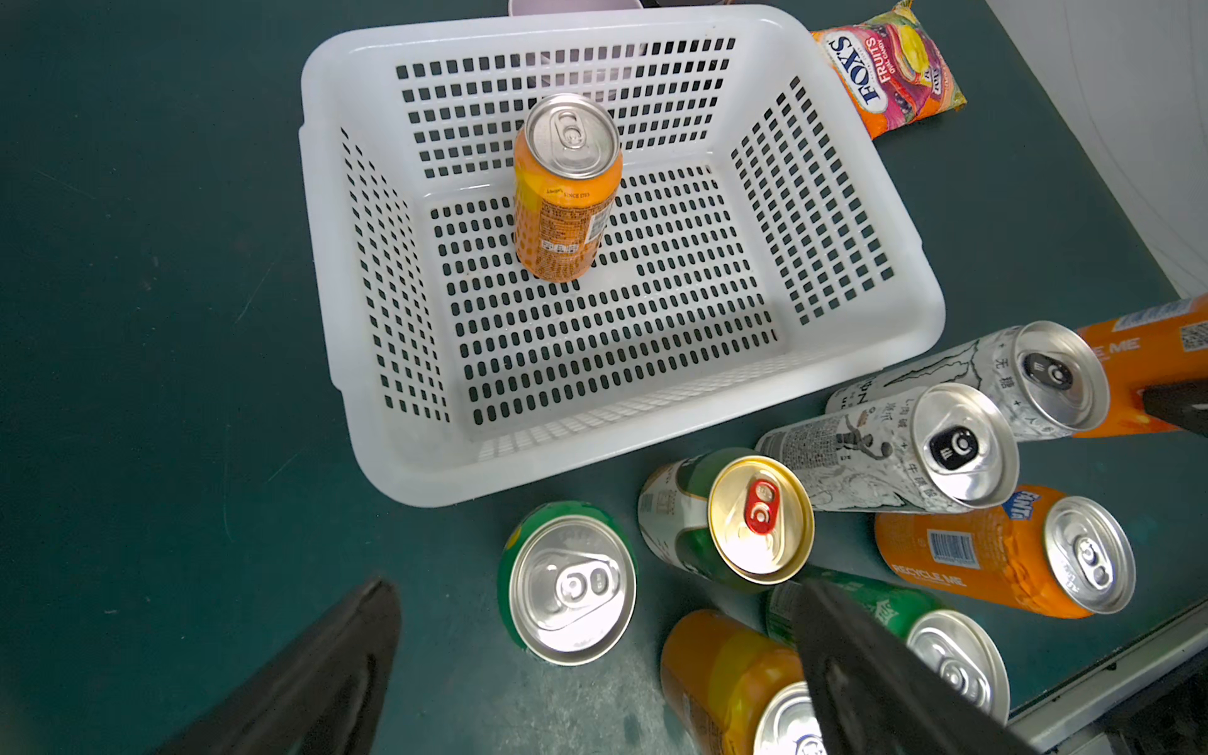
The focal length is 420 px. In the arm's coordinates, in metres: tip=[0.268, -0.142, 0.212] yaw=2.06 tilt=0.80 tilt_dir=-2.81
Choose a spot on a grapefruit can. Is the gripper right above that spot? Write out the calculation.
Grapefruit can: pixel (736, 693)
Where the gripper would land: (563, 561)
Gap right in the picture ≈ 0.082 m
Gap up in the picture ≈ -0.055 m
Picture right, in the arm's axes = (cos(yaw), sin(yaw)) = (cos(2.06), sin(2.06)) = (-0.470, 0.883)
Picture up, in the arm's axes = (-sin(yaw), cos(yaw)) = (-0.883, -0.470)
Move = gap right × picture right + gap up × picture up = 0.082 × (-0.470, 0.883) + (-0.055) × (-0.883, -0.470) = (0.010, 0.098) m
Target = tip + move = (0.268, -0.142) + (0.010, 0.098) = (0.278, -0.044) m
Length of the move = √(0.010² + 0.098²) = 0.099 m
Lined up (within 0.02 m)? 0.099 ≥ 0.02, so no
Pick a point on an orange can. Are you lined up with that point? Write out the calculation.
Orange can: pixel (568, 143)
Where the gripper would land: (563, 561)
Gap right in the picture ≈ -0.002 m
Gap up in the picture ≈ 0.203 m
Picture right, in the arm's axes = (cos(yaw), sin(yaw)) = (cos(2.06), sin(2.06)) = (-0.470, 0.883)
Picture up, in the arm's axes = (-sin(yaw), cos(yaw)) = (-0.883, -0.470)
Move = gap right × picture right + gap up × picture up = -0.002 × (-0.470, 0.883) + 0.203 × (-0.883, -0.470) = (-0.178, -0.097) m
Target = tip + move = (0.268, -0.142) + (-0.178, -0.097) = (0.090, -0.239) m
Length of the move = √((-0.178)² + (-0.097)²) = 0.203 m
Lined up (within 0.02 m)? 0.203 ≥ 0.02, so no
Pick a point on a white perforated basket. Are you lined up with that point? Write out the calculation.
White perforated basket: pixel (757, 289)
Where the gripper would land: (563, 561)
Gap right in the picture ≈ 0.171 m
Gap up in the picture ≈ 0.190 m
Picture right, in the arm's axes = (cos(yaw), sin(yaw)) = (cos(2.06), sin(2.06)) = (-0.470, 0.883)
Picture up, in the arm's axes = (-sin(yaw), cos(yaw)) = (-0.883, -0.470)
Move = gap right × picture right + gap up × picture up = 0.171 × (-0.470, 0.883) + 0.190 × (-0.883, -0.470) = (-0.248, 0.062) m
Target = tip + move = (0.268, -0.142) + (-0.248, 0.062) = (0.020, -0.080) m
Length of the move = √((-0.248)² + 0.062²) = 0.256 m
Lined up (within 0.02 m)? 0.256 ≥ 0.02, so no
